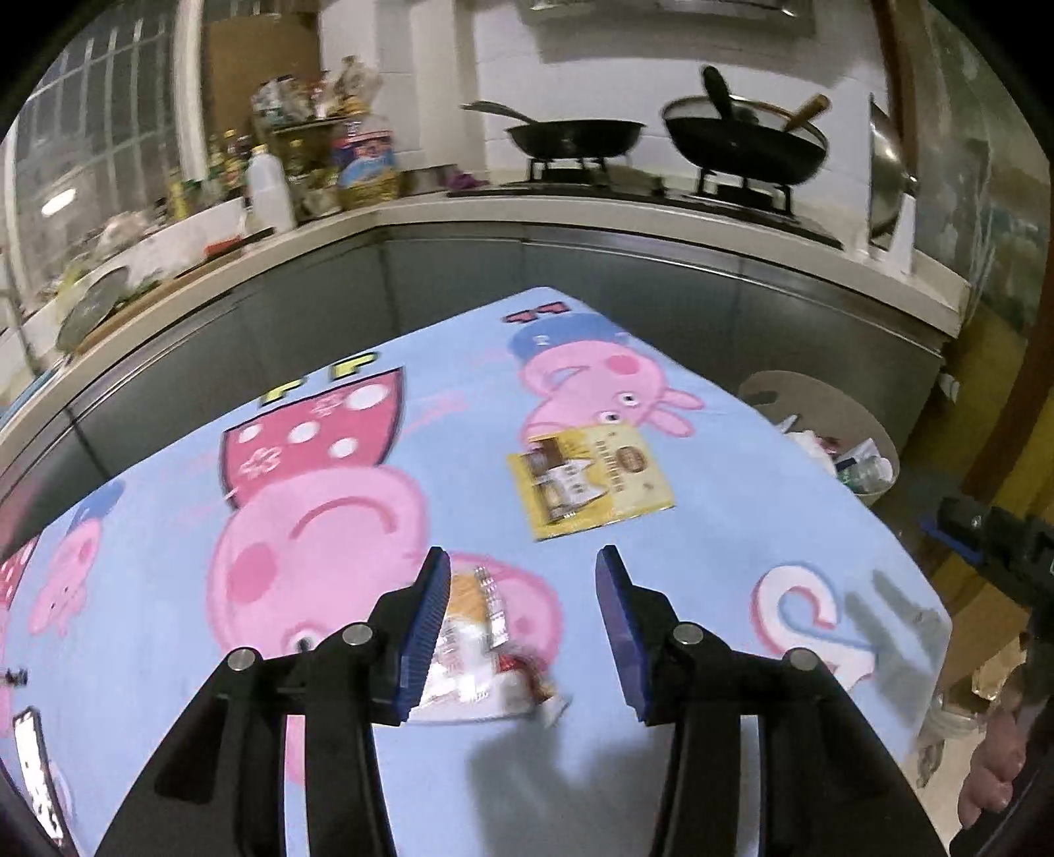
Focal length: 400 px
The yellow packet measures 3.8 in across.
